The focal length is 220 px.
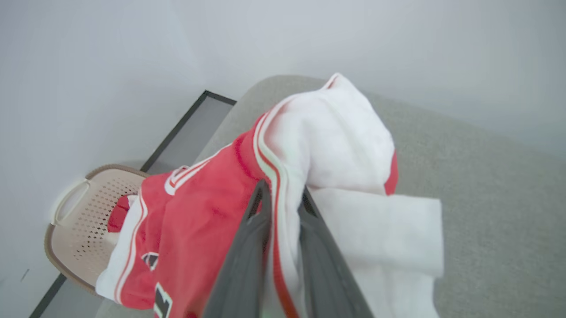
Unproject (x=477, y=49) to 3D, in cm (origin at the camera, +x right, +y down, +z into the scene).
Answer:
(29.3, -18.1, 31.0)

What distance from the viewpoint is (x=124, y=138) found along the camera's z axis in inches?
22.26

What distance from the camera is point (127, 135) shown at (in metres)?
0.570

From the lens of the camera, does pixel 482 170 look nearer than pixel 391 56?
Yes

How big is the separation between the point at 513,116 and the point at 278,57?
0.459m

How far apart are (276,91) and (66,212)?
55.1cm

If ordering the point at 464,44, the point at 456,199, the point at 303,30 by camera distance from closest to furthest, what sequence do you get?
the point at 456,199 < the point at 464,44 < the point at 303,30

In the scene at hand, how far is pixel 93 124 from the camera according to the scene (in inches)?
19.07

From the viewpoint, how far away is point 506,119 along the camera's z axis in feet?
1.218

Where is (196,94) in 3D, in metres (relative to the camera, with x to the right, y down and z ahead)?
(-0.290, -0.251, 0.721)

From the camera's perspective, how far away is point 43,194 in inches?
17.61

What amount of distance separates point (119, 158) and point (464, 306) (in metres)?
0.743

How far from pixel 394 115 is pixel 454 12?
0.541 ft

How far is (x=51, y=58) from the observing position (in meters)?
0.366

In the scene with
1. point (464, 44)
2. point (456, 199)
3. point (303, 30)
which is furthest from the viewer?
point (303, 30)

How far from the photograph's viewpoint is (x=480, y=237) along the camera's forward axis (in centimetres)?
22.0

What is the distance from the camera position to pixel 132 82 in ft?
1.704

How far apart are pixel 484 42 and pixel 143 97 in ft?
2.349

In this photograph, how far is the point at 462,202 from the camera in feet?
0.783

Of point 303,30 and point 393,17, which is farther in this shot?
point 303,30

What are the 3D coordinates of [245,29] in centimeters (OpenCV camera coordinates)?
(-8.0, -29.8, 45.7)

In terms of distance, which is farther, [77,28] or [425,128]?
[77,28]

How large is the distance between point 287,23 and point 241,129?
247mm
